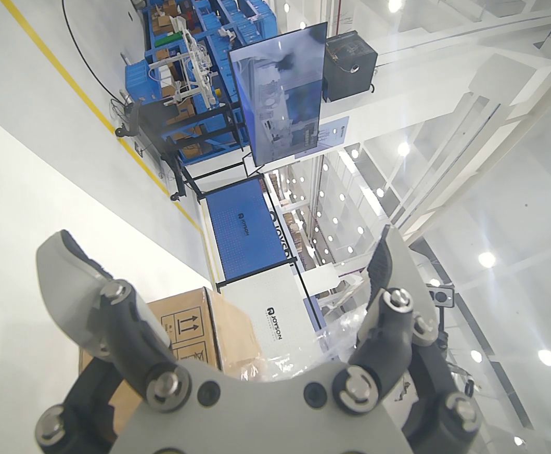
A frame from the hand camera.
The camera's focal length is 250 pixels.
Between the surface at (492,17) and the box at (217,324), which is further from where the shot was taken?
the surface at (492,17)

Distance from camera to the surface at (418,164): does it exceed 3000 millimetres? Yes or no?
yes

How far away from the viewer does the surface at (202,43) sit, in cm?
332.6 centimetres

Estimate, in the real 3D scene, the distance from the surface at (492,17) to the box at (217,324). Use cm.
529.6 centimetres

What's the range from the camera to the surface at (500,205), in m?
4.311 metres

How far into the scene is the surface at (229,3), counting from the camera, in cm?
376.5 centimetres

